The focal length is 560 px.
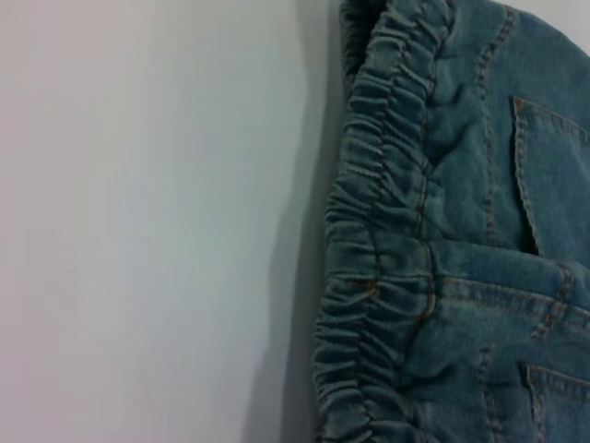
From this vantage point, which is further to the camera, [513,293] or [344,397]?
[513,293]

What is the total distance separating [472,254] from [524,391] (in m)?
0.08

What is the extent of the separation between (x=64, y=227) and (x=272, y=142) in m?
0.09

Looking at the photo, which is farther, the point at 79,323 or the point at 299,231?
the point at 299,231

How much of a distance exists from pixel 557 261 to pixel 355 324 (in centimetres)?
14.2

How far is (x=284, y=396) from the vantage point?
23.2 cm

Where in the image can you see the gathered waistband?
(378,232)

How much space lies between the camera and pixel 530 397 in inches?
11.67

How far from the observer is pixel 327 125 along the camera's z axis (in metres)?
0.27

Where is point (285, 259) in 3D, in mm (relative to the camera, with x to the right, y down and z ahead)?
(-2, 16, 241)

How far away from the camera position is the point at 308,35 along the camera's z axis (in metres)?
0.26

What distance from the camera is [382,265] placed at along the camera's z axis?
0.804 ft

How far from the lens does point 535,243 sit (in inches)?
12.79

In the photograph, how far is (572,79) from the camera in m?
0.38

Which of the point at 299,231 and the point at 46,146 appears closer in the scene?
the point at 46,146

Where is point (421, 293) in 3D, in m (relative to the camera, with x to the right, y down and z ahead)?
(0.059, 0.032, 0.253)

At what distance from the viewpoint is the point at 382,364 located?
0.803 feet

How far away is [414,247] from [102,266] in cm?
13.5
